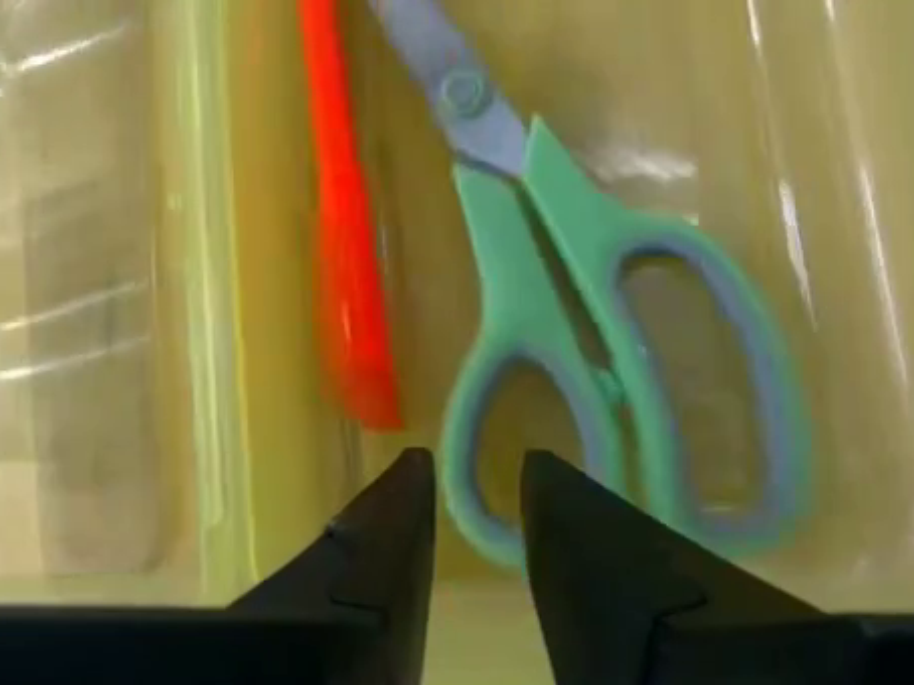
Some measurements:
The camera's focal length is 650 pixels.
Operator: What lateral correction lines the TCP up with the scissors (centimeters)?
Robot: Right: 1.0cm
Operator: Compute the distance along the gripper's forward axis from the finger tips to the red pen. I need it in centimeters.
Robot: Around 5.6cm
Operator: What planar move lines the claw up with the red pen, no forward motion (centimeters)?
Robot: Left: 2.9cm, then up: 1.9cm
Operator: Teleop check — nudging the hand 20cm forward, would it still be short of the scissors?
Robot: No
